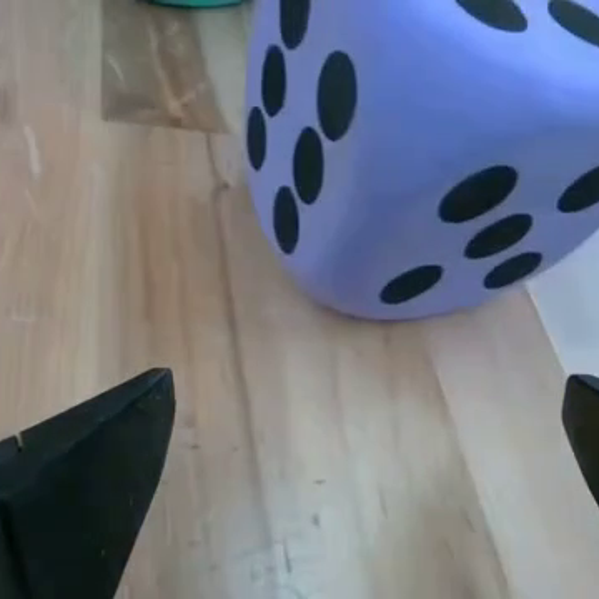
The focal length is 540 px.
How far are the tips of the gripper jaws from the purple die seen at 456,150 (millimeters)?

49 mm

